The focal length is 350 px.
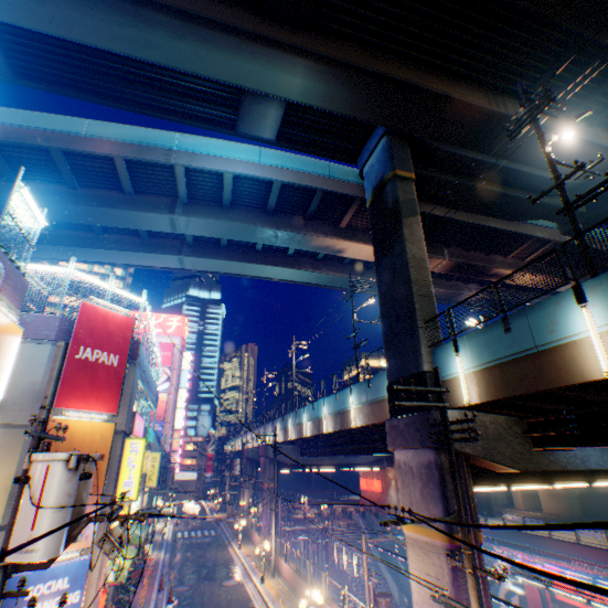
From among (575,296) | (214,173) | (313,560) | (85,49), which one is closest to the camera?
(575,296)

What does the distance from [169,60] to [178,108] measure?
14.1ft

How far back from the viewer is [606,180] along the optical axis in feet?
32.0

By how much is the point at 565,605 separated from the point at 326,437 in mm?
23065

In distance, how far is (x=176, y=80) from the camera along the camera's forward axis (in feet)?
60.9

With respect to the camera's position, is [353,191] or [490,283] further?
[490,283]

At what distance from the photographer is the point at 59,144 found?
20903mm

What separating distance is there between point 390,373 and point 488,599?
8.64 metres

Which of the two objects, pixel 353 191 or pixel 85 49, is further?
pixel 353 191

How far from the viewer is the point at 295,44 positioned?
1564 cm

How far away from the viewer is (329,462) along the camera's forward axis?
4288 cm

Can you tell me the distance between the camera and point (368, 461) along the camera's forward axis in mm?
44326

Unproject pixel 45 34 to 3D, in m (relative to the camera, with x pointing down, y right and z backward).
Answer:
(-11.52, -11.05, -15.00)

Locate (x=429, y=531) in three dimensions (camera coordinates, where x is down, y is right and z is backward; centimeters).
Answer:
(853, 472, -1333)

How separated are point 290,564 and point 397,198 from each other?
969 inches

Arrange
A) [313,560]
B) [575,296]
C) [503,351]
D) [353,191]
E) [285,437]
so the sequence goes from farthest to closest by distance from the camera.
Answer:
1. [313,560]
2. [285,437]
3. [353,191]
4. [503,351]
5. [575,296]

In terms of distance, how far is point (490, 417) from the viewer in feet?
46.6

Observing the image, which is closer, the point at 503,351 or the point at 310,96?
the point at 503,351

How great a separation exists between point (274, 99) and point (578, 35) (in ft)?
49.2

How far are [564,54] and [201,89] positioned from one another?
1848 cm

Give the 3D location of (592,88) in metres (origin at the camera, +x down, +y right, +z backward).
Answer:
(-11.71, 15.68, -19.15)

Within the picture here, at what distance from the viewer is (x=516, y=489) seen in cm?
5629

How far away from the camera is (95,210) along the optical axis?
23.7 metres
